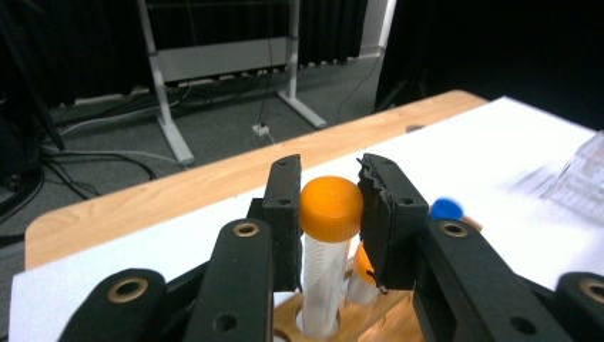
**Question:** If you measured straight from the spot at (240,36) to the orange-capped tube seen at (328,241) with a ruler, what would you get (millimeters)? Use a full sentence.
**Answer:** The Euclidean distance from the spot at (240,36) to the orange-capped tube seen at (328,241) measures 2048 millimeters.

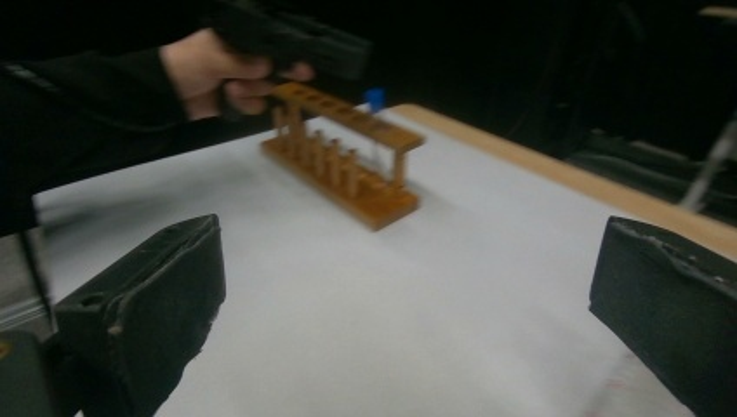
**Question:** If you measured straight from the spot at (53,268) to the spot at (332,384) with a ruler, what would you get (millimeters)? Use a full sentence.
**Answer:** The Euclidean distance from the spot at (53,268) to the spot at (332,384) measures 283 millimeters.

